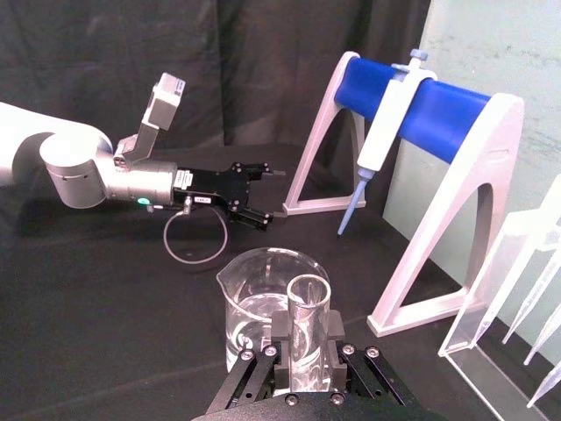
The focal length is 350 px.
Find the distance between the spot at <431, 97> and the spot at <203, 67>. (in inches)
21.7 in
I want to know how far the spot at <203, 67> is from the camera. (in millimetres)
764 mm
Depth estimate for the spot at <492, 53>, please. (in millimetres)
696 mm
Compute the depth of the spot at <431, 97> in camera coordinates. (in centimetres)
36.9 cm
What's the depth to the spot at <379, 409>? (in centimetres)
9.2 cm
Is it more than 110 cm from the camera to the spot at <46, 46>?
No
